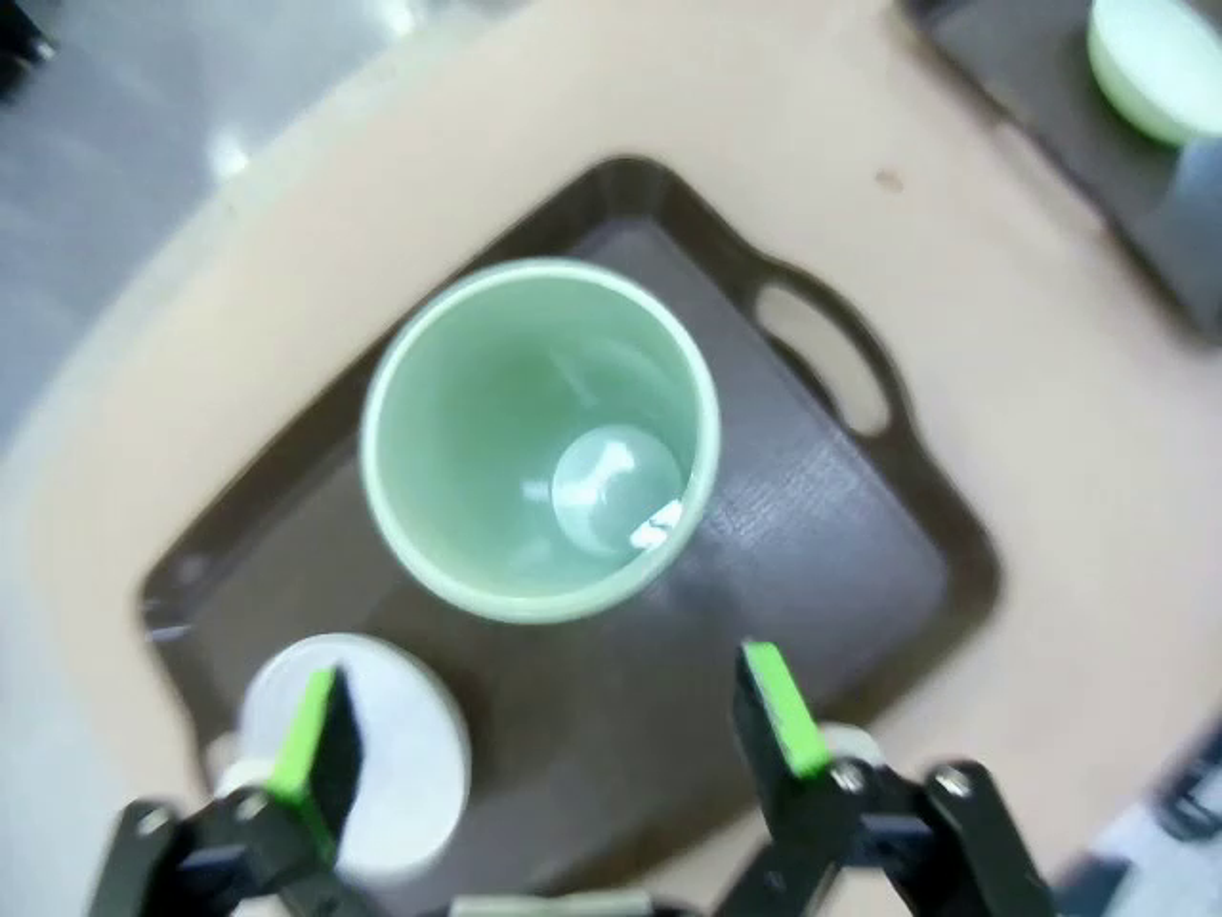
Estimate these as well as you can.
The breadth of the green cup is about 8.9cm.
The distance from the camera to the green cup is 26.5cm.
